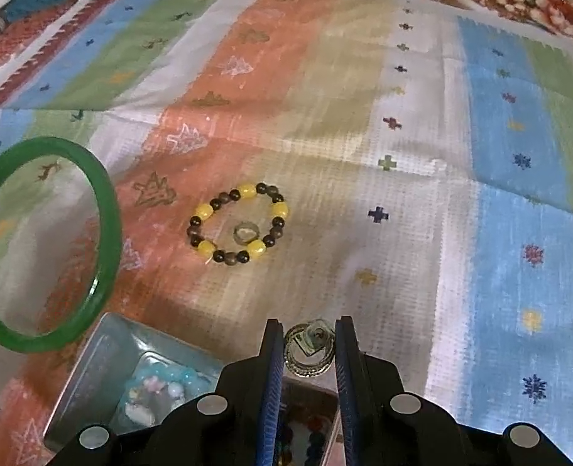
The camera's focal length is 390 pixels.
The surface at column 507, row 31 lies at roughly 50.6 centimeters from the camera.
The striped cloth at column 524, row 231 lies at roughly 29.2 centimeters from the camera.
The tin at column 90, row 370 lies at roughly 19.0 centimeters from the camera.
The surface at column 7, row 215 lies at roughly 31.4 centimeters from the camera.
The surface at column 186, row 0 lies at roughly 54.6 centimeters from the camera.
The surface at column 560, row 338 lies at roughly 24.2 centimeters from the camera.
